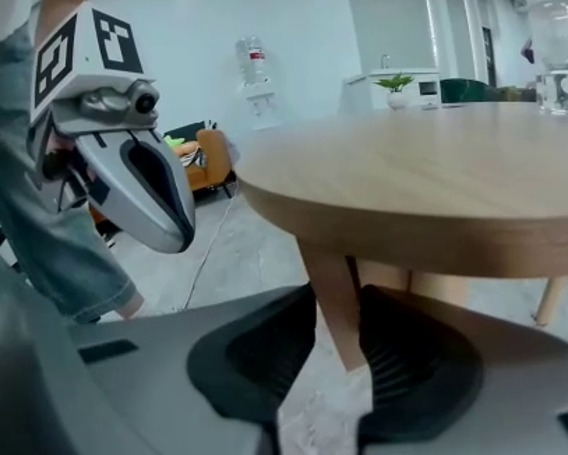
The depth at point (508, 35) is 1.38 m.
Point (367, 14) has a depth from the camera of 1.54 m.
For point (183, 224) versus point (173, 59), closer to the camera is point (183, 224).
From the look of it, point (390, 14) is 1.54 m from the camera.
From the lens, point (172, 120) is about 1.84 m away.
The distance of point (390, 14) from point (177, 31) is about 2.46 m.
Measured point to point, point (508, 35) and point (183, 224) are 5.52 m apart.
